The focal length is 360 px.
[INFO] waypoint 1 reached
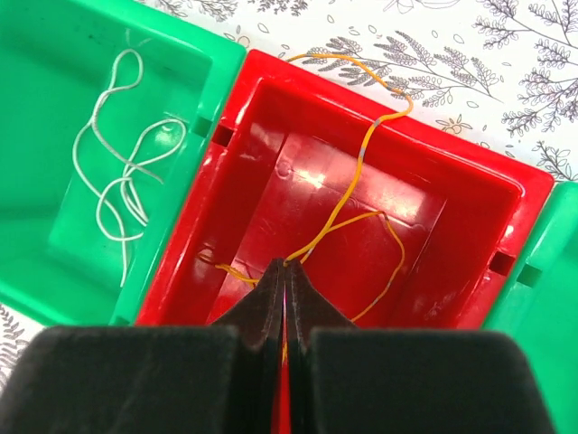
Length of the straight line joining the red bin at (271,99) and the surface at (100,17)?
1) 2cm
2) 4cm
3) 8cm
3
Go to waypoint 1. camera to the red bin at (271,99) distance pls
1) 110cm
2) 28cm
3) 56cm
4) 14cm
4
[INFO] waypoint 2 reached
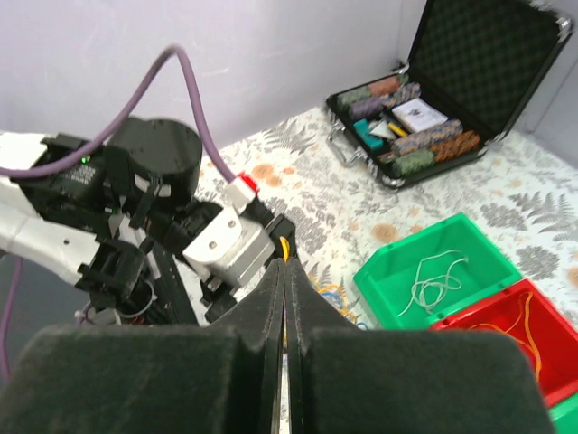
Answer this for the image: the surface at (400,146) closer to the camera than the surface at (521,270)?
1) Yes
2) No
2
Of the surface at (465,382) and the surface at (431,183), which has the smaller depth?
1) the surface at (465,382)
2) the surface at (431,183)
1
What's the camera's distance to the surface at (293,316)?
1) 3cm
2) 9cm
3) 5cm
2
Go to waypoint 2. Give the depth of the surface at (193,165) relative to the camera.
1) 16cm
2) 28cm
2
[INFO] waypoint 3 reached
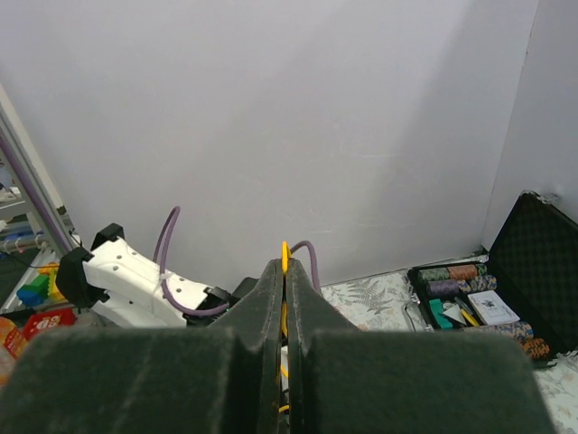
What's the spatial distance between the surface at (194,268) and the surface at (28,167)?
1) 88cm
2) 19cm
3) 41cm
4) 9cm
3
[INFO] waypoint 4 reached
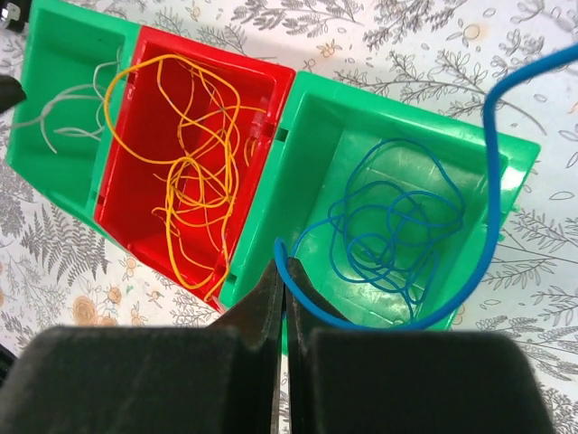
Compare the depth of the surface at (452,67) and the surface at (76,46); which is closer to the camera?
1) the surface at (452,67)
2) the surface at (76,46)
1
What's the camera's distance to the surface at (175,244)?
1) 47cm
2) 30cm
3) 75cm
2
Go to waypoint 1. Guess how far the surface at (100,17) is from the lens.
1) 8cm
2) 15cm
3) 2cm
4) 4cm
2
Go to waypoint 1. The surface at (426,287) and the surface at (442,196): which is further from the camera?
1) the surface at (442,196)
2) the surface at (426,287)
1
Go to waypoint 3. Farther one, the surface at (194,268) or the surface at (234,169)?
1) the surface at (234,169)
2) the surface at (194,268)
2
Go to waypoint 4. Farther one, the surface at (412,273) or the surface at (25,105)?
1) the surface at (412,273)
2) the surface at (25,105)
2
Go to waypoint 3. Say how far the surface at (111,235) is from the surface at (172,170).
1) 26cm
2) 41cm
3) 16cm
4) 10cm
1
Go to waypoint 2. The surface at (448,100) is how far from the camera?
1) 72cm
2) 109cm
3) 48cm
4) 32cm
1
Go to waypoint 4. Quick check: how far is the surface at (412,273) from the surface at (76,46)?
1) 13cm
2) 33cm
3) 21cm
2
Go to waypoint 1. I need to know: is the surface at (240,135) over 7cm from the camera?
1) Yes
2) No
1
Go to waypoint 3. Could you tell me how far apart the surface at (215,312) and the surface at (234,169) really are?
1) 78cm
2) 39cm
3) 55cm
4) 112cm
2
